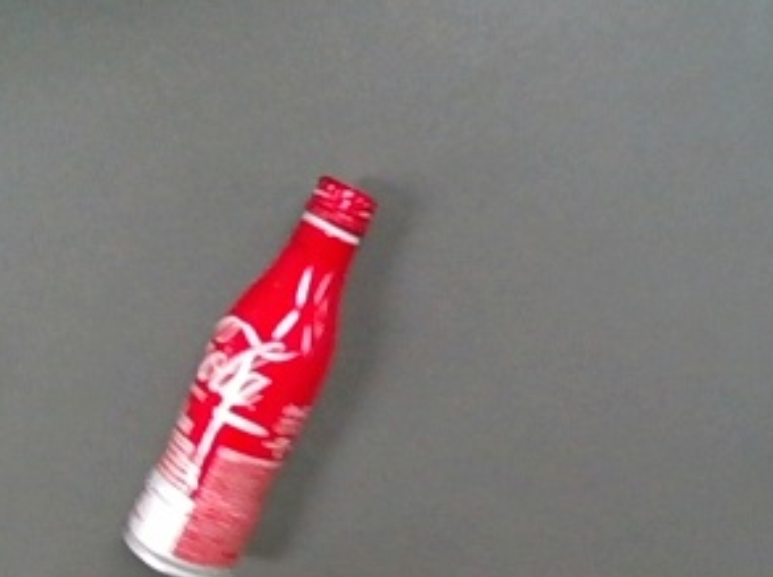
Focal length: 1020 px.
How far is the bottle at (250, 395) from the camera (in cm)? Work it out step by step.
Physical size ≈ 18.8 cm
Edges: (169, 576), (346, 184)
Apparent size = √((346 - 169)² + (576 - 184)²) = 430 px
Depth = focal length × physical size / apparent size = 1020 × 18.8 / 430 = 44.6 cm
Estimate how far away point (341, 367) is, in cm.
47.4
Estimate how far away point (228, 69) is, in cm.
44.5
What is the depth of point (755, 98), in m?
0.454
